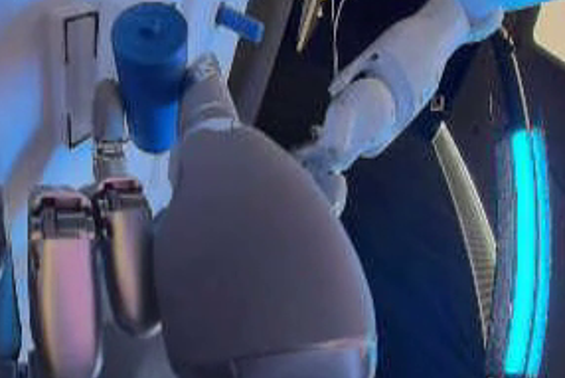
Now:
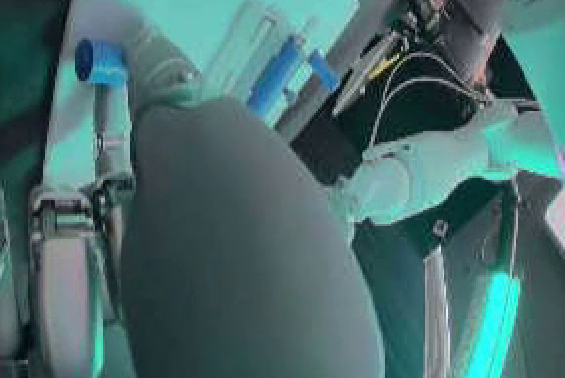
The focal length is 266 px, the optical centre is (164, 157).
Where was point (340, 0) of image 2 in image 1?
out of view
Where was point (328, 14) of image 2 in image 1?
out of view
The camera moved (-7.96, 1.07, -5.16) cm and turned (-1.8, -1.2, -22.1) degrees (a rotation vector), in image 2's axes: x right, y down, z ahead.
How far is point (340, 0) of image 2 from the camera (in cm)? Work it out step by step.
Match in image 1: out of view, so can't triangulate
Depth: about 24.2 cm
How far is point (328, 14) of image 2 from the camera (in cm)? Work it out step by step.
Match in image 1: out of view, so can't triangulate
Depth: about 24.7 cm
